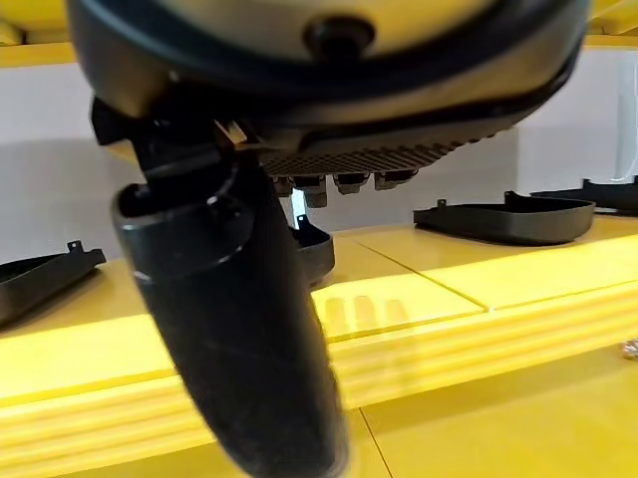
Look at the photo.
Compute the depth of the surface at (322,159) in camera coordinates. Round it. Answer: Around 7 cm.
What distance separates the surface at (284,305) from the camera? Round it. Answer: Around 7 cm.
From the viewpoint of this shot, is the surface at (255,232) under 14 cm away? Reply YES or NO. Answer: YES.
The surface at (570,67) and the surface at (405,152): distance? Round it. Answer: Around 3 cm.
